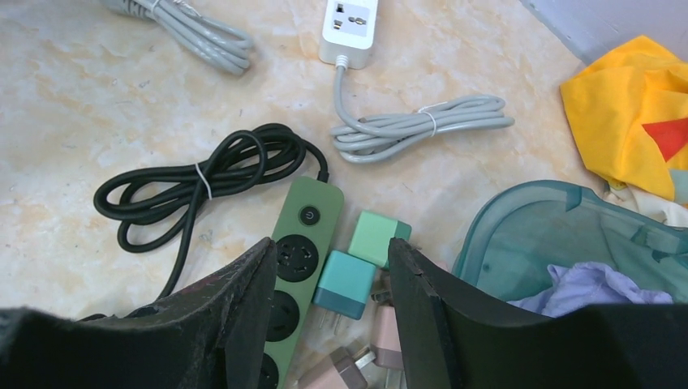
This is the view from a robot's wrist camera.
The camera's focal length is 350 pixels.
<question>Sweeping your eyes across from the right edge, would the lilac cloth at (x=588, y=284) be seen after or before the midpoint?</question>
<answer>before</answer>
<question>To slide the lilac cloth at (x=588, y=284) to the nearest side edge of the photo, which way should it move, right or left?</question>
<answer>right</answer>
